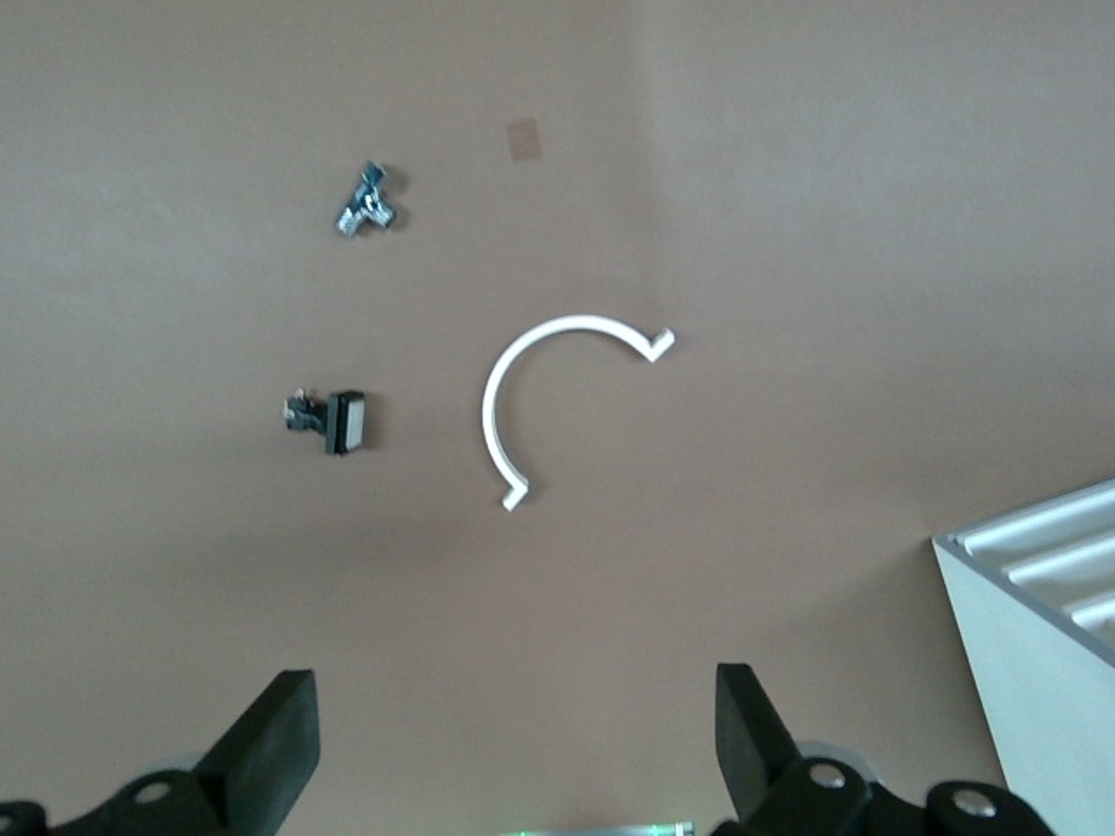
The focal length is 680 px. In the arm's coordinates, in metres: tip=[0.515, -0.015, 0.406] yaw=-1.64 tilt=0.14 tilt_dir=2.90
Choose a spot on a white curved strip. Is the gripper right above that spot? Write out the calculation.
White curved strip: pixel (652, 349)
Spot straight below the gripper: (562, 389)
Offset right in the image ≈ 0.074 m
Offset up in the image ≈ 0.034 m
Image right, in the arm's axes = (cos(yaw), sin(yaw)) = (cos(-1.64), sin(-1.64)) = (-0.069, -0.998)
Image up, in the arm's axes = (-sin(yaw), cos(yaw)) = (0.998, -0.069)
Move = offset right × image right + offset up × image up = 0.074 × (-0.069, -0.998) + 0.034 × (0.998, -0.069) = (0.029, -0.076) m
Target = tip + move = (0.515, -0.015) + (0.029, -0.076) = (0.544, -0.091) m
Length of the move = √(0.029² + (-0.076)²) = 0.081 m
Lined up (within 0.02 m)? 0.081 ≥ 0.02, so no
